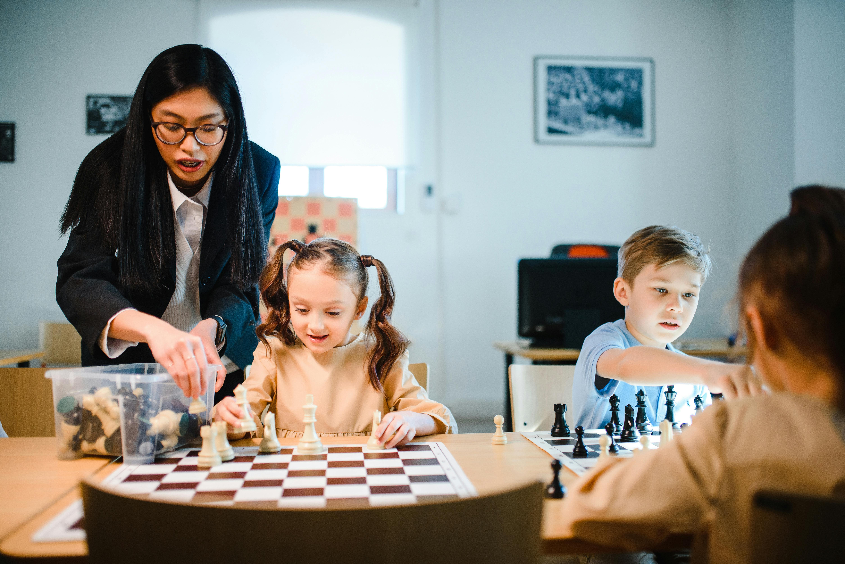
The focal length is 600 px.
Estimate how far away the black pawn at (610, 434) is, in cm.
138.0
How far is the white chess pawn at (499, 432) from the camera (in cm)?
140.0
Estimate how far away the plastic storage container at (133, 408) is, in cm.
120.6
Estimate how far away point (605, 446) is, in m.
1.25
